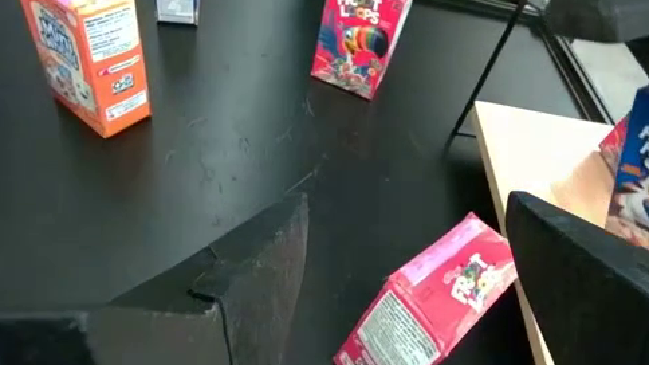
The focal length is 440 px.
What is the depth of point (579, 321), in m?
0.076
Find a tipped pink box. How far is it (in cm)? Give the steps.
Position in the image: (429, 299)
Edge pixels: (389, 277), (460, 341)
Size in the image = √((460 − 389)² + (341 − 277)²) = 96 px
Actual size ≈ 4.2 cm
Distance from the camera = focal length × actual size ÷ size in the image = 440 × 4.2 ÷ 96 = 19.2 cm
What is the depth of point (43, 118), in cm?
35.4
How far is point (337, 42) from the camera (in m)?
0.445
